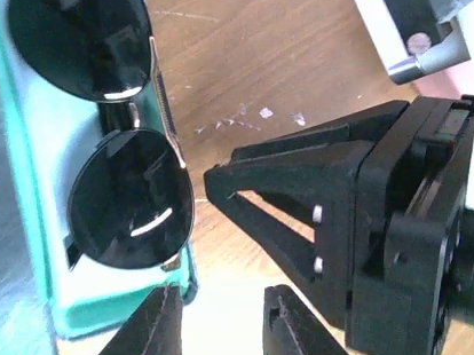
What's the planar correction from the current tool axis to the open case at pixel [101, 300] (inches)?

Move 2.1 in left and 3.0 in down.

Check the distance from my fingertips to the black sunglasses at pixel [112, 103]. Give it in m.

0.125 m.

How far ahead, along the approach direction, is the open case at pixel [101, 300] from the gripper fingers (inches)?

Approximately 3.3 in.

